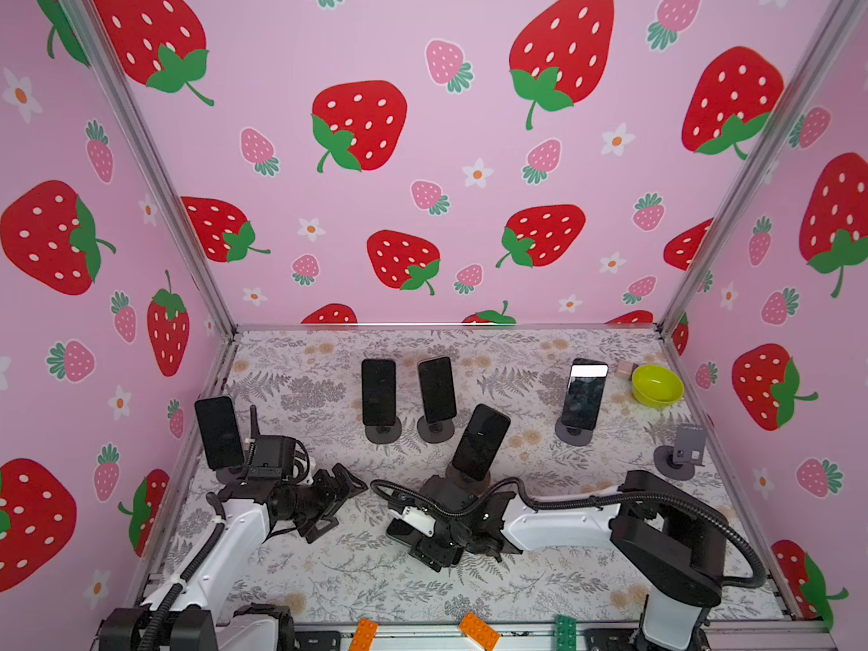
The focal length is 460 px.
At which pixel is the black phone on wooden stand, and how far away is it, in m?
(475, 450), 1.022 m
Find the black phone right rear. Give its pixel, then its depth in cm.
(586, 382), 96.2 cm
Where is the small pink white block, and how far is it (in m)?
(624, 368), 1.120 m
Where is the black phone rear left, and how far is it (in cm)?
(379, 385), 95.2 cm
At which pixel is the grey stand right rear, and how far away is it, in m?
(575, 437), 1.022 m
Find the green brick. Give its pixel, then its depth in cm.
(565, 627), 76.8 cm
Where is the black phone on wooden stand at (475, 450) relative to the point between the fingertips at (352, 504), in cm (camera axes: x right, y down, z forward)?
24.8, -7.1, 17.0
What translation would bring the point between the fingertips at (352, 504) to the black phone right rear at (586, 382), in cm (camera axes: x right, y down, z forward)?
47.3, -22.4, 11.1
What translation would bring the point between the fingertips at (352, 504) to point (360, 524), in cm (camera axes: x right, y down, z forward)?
0.9, 5.2, 4.8
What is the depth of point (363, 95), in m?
0.84
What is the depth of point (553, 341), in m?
1.21
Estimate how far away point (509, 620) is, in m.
0.79
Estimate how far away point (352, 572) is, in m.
0.84
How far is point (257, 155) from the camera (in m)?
0.92
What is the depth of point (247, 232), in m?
1.05
